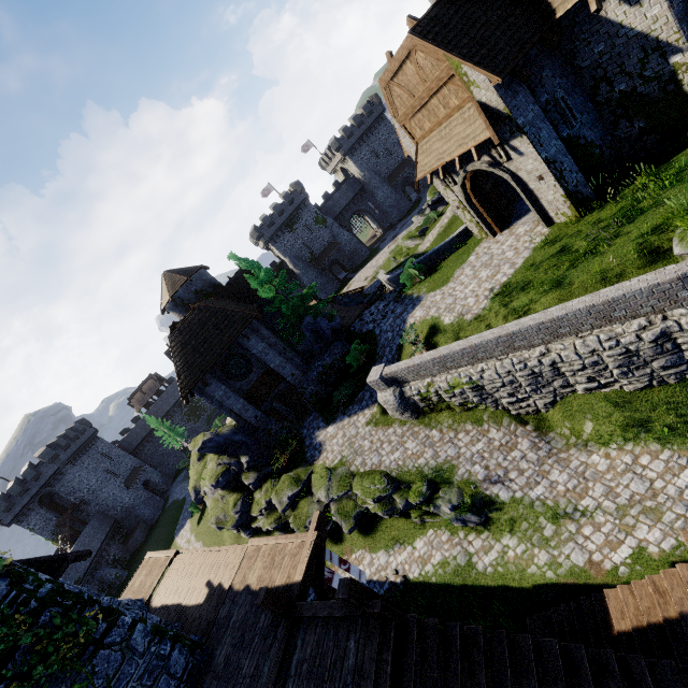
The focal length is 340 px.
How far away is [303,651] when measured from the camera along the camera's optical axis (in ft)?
25.0

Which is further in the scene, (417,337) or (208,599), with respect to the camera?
(417,337)

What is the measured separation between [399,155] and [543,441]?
60229 mm

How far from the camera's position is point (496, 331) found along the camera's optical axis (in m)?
12.7

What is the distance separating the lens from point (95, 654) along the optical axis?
8.66 meters

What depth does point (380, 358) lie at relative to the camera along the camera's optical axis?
68.2 ft

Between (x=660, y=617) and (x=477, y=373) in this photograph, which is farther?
(x=477, y=373)

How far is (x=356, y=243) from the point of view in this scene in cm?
6069

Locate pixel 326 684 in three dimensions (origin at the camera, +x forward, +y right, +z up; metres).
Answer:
(6.74, -0.35, -6.66)

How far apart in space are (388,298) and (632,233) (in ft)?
46.7

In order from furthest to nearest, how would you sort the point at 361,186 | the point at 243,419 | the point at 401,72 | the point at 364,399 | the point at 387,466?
the point at 361,186
the point at 243,419
the point at 364,399
the point at 387,466
the point at 401,72

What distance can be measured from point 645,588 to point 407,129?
17898mm

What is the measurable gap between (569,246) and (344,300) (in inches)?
826

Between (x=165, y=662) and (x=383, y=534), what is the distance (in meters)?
9.43

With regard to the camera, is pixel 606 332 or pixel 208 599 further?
pixel 208 599

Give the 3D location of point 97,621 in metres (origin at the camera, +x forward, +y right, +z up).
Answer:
(8.91, -6.39, -7.20)

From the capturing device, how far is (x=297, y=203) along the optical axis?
5712 centimetres

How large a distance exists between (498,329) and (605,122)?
8768 millimetres

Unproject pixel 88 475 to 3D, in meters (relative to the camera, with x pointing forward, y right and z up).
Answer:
(46.66, -34.63, -17.86)

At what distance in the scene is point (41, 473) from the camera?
44.0 m

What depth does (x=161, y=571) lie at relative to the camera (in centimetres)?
1691

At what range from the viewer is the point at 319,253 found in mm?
59750

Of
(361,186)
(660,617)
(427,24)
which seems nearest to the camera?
(660,617)
